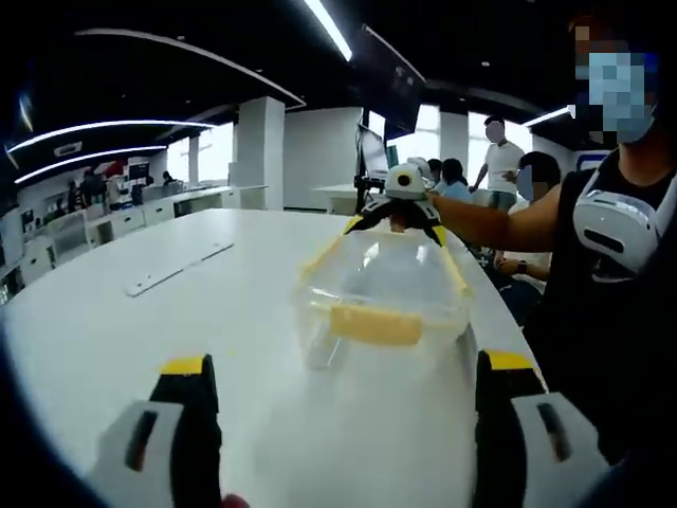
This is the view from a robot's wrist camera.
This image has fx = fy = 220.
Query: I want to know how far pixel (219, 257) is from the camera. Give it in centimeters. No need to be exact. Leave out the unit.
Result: 43
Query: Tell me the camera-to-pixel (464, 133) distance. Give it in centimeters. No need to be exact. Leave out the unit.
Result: 393
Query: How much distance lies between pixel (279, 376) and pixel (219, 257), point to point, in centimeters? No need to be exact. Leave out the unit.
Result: 35
